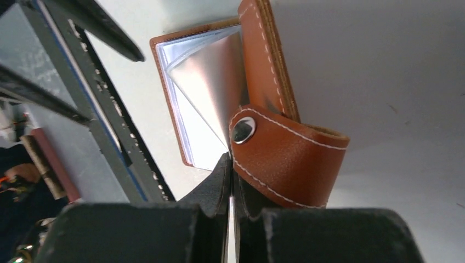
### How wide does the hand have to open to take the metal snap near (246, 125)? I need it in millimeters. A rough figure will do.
12 mm

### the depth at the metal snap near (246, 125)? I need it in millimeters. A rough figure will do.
92 mm

